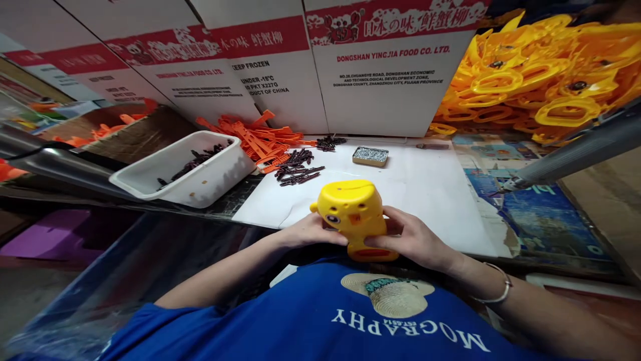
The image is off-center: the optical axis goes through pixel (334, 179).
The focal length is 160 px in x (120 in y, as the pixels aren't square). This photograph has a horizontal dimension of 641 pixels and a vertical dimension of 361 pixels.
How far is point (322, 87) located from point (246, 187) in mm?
408

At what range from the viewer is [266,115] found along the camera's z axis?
1.461ft

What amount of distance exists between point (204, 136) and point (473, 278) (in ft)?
2.181

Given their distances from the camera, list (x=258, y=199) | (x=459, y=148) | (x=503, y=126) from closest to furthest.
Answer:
(x=258, y=199)
(x=459, y=148)
(x=503, y=126)

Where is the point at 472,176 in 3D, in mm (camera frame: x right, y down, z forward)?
(333, -11, 381)

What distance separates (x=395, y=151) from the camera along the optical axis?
45.8 cm

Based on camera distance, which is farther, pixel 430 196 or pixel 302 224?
pixel 430 196

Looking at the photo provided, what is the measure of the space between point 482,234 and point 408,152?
293 millimetres

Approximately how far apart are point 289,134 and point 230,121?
179mm

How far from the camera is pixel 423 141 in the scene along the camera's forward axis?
1.551 feet

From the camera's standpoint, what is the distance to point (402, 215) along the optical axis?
228 millimetres

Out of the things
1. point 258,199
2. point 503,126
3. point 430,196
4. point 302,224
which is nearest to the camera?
point 302,224

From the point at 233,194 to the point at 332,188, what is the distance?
1.131ft

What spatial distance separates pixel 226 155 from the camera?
1.203ft

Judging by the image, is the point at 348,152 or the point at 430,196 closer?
the point at 430,196

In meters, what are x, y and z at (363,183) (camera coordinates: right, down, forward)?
(0.037, 0.005, 0.207)

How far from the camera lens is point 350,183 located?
0.692 feet

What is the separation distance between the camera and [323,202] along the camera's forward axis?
19.9cm

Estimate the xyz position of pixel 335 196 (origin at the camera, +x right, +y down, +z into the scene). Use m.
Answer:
(0.001, 0.025, 0.191)

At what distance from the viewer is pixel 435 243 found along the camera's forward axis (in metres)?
0.200

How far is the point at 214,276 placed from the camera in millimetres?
231

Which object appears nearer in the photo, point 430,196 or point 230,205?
point 430,196

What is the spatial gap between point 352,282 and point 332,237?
0.253ft
